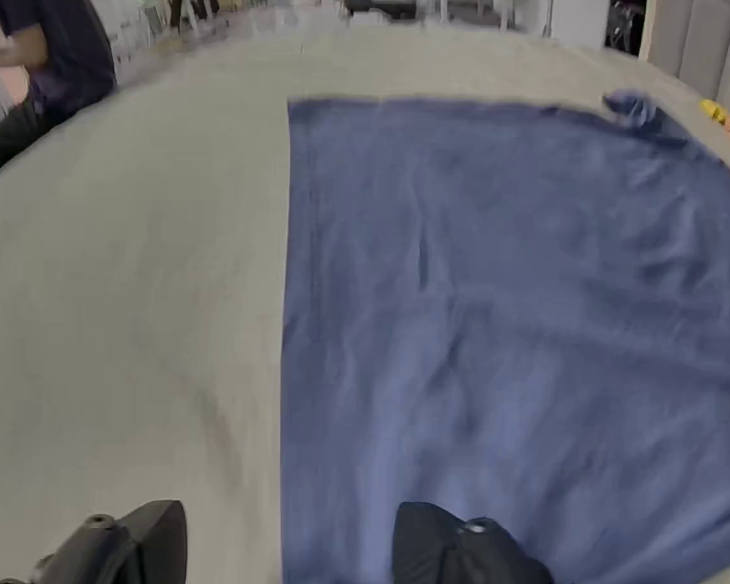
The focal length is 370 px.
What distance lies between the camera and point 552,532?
0.408ft

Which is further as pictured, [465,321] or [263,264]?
[263,264]

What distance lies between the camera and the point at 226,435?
15.0 cm

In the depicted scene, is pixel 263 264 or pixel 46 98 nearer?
pixel 263 264

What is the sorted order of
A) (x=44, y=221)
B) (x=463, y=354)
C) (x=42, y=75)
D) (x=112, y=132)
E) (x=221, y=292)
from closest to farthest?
1. (x=463, y=354)
2. (x=221, y=292)
3. (x=44, y=221)
4. (x=112, y=132)
5. (x=42, y=75)

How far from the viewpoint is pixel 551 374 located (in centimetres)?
17.4

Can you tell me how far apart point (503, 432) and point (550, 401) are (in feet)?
0.11

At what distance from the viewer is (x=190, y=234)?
0.24 meters

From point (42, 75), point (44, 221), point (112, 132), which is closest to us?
point (44, 221)

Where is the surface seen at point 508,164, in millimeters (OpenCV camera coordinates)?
(125, -111, 295)

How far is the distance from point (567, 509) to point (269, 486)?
135 millimetres

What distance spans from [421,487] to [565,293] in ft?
0.47

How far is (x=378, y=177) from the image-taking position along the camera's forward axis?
27.6 cm

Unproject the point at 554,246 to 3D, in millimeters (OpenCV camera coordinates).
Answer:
(128, -34, 231)

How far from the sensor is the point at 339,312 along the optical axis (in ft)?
0.64

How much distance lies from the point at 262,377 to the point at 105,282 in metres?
0.15

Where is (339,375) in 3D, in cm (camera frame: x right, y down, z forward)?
(-1.2, 4.0, 17.2)

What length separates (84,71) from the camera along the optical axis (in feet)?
1.89

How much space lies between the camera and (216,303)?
19.8 centimetres

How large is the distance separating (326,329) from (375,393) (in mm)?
43

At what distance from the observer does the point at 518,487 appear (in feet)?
0.45

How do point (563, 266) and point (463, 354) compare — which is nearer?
point (463, 354)

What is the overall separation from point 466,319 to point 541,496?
0.10m
